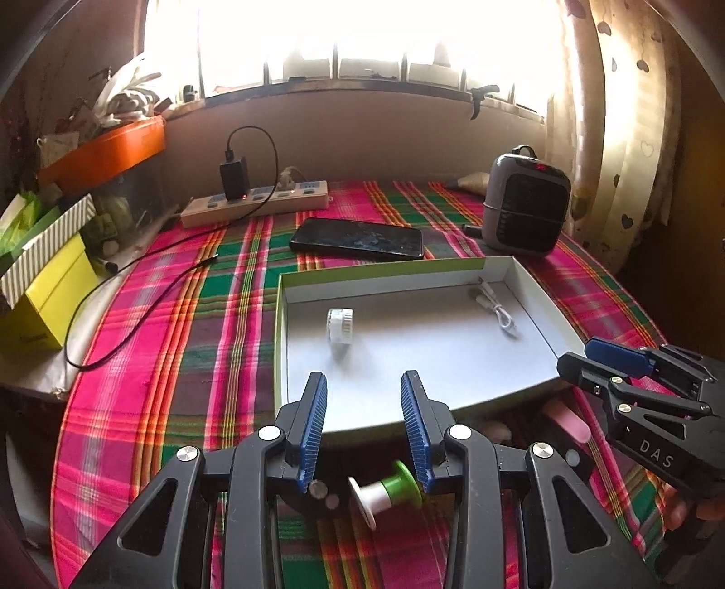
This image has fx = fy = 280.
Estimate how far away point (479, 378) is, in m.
0.203
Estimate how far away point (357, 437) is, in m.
0.147
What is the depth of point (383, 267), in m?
0.253
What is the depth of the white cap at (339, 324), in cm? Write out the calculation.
True span ≈ 2.7 cm
Opposite edges: (339, 343), (340, 308)
Apparent span = √((340 − 339)² + (343 − 308)²) = 35 px
Depth = focal length × true span ÷ apparent span = 280 × 2.7 ÷ 35 = 21.6 cm
